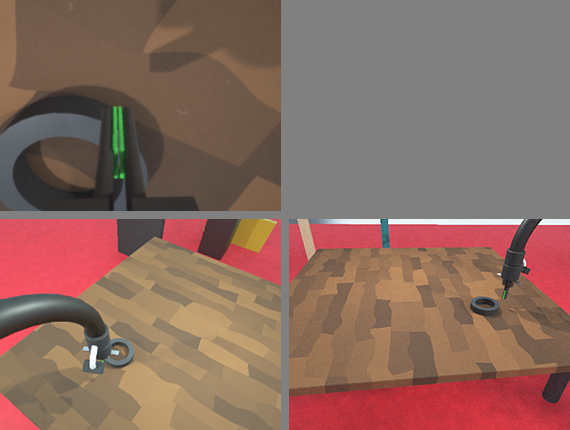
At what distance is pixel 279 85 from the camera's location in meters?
0.159

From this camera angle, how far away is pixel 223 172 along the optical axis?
0.638 feet

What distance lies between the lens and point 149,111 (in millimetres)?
160

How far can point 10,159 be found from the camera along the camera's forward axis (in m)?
0.139

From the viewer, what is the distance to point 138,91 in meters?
0.151

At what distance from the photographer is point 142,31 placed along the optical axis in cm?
13.2

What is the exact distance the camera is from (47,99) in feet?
0.469

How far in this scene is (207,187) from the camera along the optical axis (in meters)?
0.202
